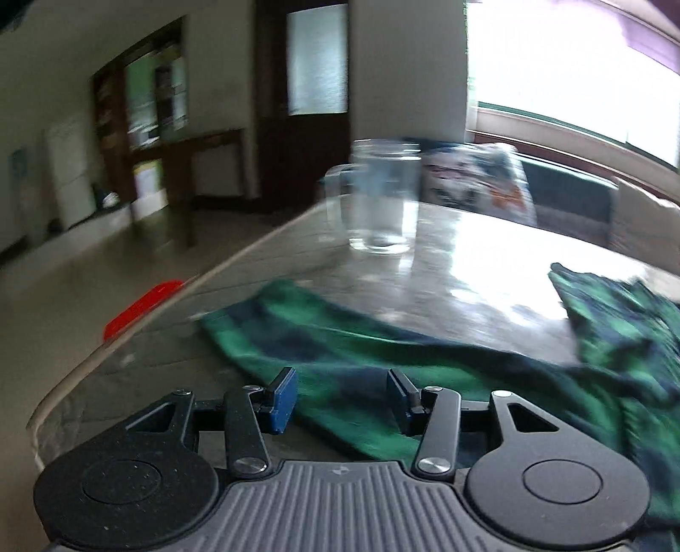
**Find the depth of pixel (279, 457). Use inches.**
7.0

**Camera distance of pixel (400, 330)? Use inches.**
10.7

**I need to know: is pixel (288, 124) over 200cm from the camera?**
Yes

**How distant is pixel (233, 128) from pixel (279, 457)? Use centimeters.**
280.3

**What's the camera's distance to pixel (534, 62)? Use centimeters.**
164.9

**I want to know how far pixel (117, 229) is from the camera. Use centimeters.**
275.3

